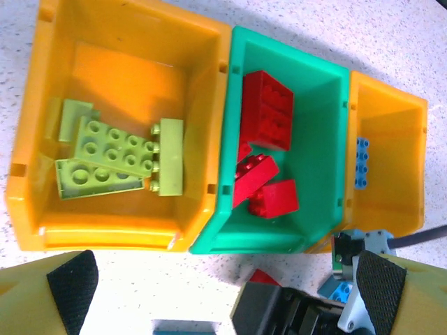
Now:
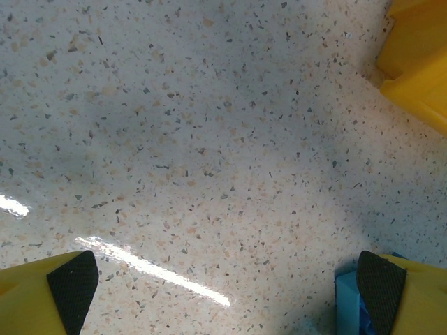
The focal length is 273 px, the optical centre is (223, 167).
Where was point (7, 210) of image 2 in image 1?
out of view
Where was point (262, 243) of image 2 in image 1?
out of view
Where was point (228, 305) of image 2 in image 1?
out of view
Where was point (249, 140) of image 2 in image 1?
out of view
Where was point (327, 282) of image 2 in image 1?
out of view
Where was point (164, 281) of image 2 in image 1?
out of view
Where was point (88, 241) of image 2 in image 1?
out of view
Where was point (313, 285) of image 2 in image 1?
out of view
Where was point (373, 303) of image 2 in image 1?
on the gripper
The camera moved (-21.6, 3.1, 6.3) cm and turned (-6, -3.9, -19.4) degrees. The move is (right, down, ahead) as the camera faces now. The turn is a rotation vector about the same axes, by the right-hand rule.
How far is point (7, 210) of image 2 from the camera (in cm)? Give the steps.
Match in image 1: out of view, so can't triangulate
Depth by eye ≈ 11.8 cm
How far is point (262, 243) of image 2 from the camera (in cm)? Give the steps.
Match in image 1: out of view, so can't triangulate
Depth by eye ≈ 16.3 cm
